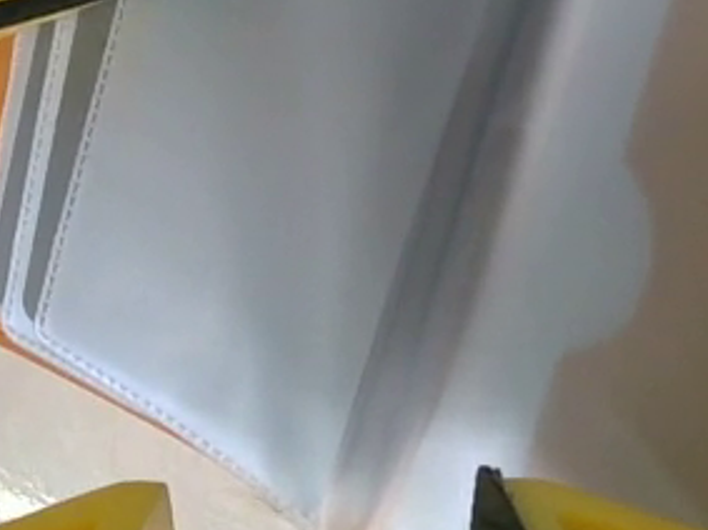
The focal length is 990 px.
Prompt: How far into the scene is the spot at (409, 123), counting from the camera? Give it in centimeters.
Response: 11.4 cm

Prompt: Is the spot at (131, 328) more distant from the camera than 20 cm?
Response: no

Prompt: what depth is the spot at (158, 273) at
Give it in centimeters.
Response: 13.3 cm

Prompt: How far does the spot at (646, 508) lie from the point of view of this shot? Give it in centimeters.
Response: 11.6 cm

